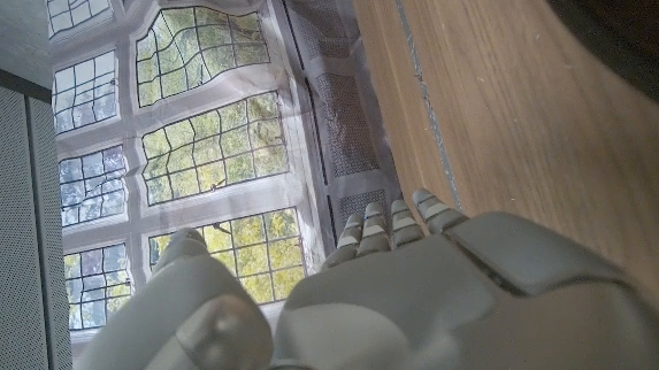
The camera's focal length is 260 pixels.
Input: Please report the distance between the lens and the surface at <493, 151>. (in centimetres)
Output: about 19.0 cm
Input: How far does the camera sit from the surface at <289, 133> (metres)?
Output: about 0.525 m
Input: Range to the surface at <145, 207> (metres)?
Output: about 0.570 m
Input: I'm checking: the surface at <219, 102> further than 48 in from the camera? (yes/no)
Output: no
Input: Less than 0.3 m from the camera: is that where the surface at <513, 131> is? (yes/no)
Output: yes
